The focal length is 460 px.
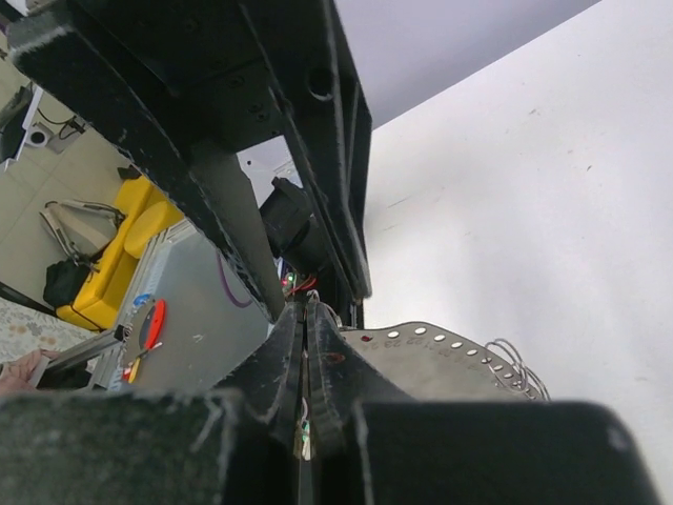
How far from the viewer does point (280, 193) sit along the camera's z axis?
2.025 feet

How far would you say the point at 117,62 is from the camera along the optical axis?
0.401ft

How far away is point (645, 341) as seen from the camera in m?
0.353

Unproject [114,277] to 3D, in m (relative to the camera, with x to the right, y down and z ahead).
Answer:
(-1.219, 0.135, 2.410)

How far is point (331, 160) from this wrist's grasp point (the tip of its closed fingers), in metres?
0.049

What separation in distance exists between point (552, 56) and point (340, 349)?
0.658 meters

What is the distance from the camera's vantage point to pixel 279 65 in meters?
0.125

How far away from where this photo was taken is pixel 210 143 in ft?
0.549

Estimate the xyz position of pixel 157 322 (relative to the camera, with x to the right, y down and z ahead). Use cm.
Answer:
(-32.5, 12.6, 80.0)

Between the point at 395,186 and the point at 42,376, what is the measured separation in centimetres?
83.1

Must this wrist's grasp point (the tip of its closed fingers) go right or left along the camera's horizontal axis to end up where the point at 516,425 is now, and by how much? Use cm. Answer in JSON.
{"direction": "right", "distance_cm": 2.3}

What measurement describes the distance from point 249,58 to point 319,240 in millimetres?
477

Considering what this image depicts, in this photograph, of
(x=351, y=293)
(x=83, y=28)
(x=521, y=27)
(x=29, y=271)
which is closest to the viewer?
(x=83, y=28)

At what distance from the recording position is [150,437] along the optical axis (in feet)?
0.100

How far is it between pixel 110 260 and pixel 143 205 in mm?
475

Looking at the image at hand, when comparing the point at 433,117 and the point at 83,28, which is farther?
the point at 433,117

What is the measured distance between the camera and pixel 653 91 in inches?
19.35

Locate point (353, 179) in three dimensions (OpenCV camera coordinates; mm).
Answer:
(6, -28, 178)

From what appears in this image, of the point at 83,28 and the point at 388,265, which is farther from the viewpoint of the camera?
the point at 388,265

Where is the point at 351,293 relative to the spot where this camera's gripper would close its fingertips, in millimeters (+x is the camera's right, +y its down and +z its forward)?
(15, -4, 22)

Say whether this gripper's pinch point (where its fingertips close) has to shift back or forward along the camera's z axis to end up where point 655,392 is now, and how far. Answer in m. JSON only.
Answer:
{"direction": "forward", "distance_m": 0.180}

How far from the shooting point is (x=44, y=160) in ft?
8.943

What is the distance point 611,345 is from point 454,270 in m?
0.169

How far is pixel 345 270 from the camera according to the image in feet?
0.548

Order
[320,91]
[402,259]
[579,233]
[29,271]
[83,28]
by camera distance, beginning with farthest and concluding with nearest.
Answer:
[29,271]
[402,259]
[579,233]
[320,91]
[83,28]

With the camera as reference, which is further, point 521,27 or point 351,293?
point 521,27

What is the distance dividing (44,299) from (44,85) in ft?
9.147
